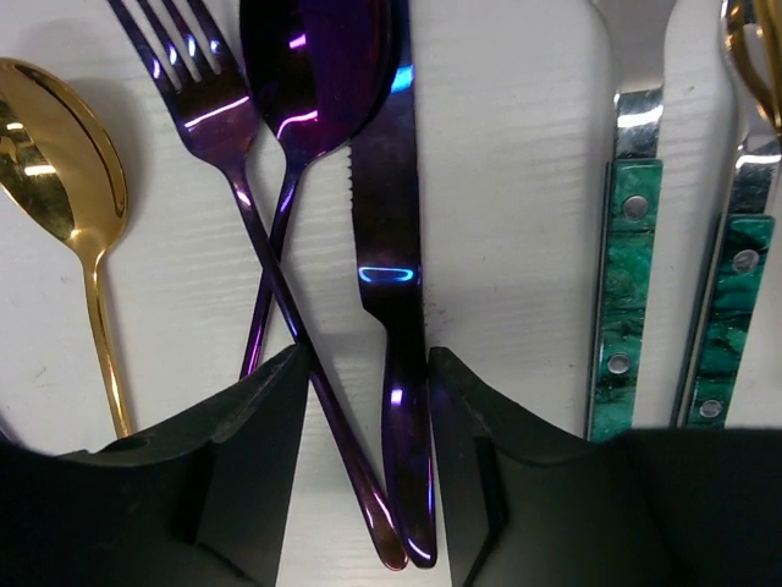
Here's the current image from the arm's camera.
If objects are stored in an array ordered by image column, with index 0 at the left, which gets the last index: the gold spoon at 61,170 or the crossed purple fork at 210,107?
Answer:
the crossed purple fork
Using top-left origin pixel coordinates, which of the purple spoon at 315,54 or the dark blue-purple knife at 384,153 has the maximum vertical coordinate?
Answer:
the dark blue-purple knife
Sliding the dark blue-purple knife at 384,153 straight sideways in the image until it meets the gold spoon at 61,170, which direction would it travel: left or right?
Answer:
left
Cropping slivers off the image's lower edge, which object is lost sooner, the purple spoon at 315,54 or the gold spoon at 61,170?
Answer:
the gold spoon
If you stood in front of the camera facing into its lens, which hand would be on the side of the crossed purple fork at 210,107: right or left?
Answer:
right
